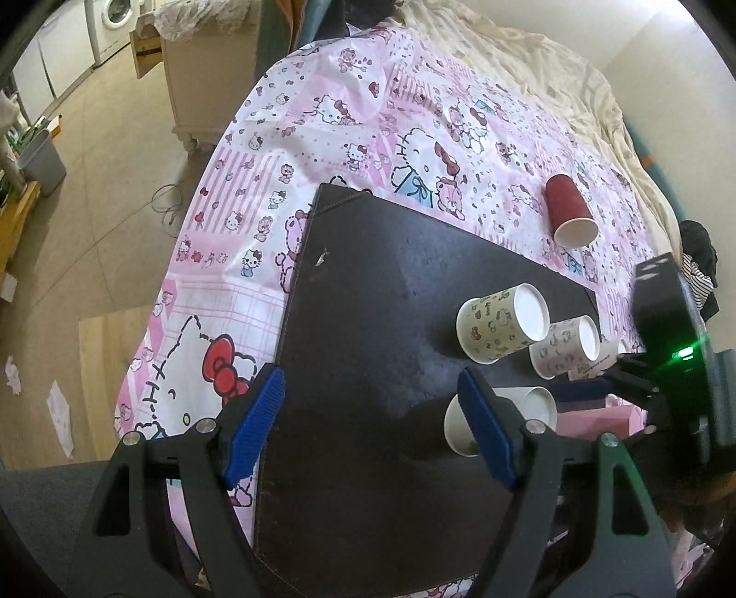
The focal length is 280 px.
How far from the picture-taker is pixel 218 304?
0.665 ft

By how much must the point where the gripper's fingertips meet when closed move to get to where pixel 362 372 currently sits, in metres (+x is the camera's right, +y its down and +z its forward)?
(-0.006, 0.029, 0.096)

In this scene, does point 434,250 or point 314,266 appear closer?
point 314,266

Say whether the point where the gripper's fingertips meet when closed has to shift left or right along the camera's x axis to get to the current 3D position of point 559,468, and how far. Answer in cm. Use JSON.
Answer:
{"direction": "right", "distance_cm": 4.8}

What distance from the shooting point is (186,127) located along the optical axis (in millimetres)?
638

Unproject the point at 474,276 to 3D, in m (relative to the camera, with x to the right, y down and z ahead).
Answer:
(0.117, -0.020, 0.304)

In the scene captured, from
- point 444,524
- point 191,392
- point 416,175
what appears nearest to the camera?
point 191,392

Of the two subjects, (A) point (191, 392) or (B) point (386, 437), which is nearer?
(A) point (191, 392)

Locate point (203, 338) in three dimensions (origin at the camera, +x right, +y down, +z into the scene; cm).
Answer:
(-12.8, 3.4, 19.0)

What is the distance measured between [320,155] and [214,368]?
0.774 ft

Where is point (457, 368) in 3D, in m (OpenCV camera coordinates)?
(0.084, 0.070, 0.257)

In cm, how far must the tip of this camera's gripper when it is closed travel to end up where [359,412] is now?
10.3

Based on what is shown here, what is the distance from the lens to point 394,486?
0.199 m

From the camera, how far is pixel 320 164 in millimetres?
280

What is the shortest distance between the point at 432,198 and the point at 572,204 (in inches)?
10.53

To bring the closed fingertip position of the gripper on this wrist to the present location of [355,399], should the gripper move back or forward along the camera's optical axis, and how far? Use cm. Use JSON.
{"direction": "forward", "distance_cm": 8.7}

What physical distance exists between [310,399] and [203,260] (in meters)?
0.154

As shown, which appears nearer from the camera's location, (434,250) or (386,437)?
(386,437)

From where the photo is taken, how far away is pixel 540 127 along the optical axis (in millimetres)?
547

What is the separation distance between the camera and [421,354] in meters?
0.250

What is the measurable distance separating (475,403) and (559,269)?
1.346 feet

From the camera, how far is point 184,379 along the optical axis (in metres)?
0.175

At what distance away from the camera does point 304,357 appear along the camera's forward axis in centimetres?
21.6

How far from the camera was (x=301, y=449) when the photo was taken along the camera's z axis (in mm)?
189

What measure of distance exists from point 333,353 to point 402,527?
0.565 ft

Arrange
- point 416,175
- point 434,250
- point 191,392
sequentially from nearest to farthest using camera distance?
1. point 191,392
2. point 434,250
3. point 416,175

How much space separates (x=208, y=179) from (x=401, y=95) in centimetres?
33.3
